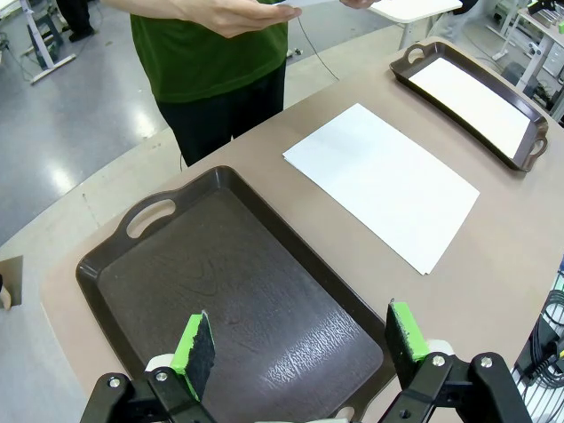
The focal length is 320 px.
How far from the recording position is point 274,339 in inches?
14.97

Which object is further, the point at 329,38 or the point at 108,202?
the point at 329,38

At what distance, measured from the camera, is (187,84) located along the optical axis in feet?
2.047

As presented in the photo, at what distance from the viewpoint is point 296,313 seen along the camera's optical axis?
0.398m

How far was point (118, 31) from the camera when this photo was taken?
7.861ft

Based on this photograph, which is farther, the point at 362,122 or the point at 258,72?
the point at 258,72

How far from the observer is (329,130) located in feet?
1.862

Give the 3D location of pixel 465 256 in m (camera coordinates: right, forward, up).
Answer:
(0.293, 0.451, -0.070)

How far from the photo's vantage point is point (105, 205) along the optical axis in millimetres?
1448

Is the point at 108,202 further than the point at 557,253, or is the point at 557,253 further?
the point at 108,202

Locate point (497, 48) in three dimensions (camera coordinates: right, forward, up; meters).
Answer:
(2.303, 2.562, 1.751)

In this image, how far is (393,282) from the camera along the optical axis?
429 mm

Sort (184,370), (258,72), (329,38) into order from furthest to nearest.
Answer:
(329,38), (258,72), (184,370)

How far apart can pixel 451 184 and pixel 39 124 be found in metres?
2.456

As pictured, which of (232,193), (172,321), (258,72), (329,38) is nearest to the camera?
(172,321)

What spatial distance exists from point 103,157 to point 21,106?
124.0 centimetres

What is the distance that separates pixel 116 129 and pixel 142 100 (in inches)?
10.75

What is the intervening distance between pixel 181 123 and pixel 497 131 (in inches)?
29.69

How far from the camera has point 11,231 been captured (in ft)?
4.441

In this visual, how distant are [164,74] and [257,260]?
1.436 ft

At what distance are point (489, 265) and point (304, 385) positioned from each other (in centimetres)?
34.9

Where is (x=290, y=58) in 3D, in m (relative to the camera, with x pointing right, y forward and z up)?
(0.065, 2.146, 1.108)

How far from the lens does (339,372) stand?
0.361m
